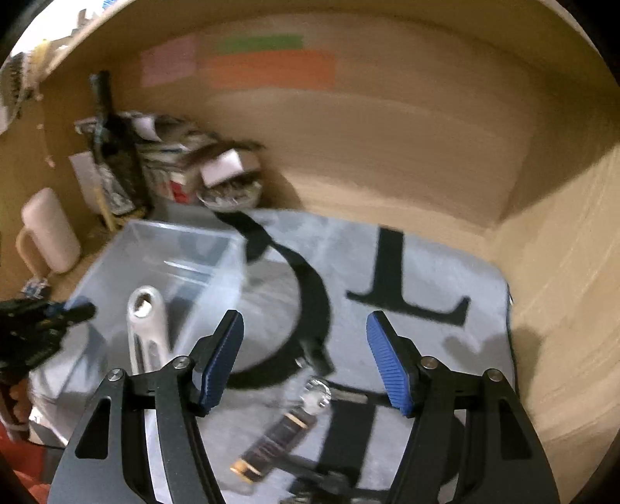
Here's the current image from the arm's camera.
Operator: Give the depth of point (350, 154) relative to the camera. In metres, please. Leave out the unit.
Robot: 0.339
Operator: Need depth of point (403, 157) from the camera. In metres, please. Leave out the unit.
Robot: 0.315
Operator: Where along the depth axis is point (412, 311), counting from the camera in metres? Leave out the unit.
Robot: 0.263
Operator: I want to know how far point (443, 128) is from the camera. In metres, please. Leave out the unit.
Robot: 0.263
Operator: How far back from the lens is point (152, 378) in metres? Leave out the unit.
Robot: 0.065
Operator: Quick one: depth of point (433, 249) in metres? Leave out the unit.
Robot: 0.327
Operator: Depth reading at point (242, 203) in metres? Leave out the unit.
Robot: 0.348
